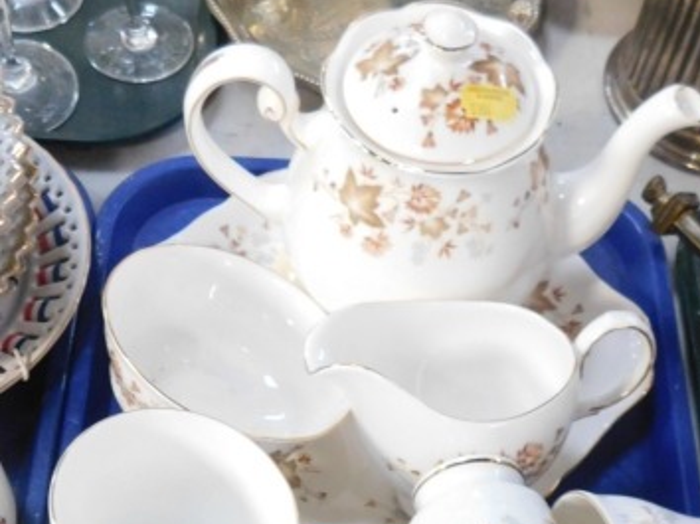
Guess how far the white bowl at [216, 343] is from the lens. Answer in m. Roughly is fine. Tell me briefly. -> Estimated at 0.76 m.
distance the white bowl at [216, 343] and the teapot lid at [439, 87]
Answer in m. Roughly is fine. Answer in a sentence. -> They're about 0.16 m apart.
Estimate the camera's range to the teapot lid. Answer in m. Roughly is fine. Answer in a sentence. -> Its depth is about 0.68 m.
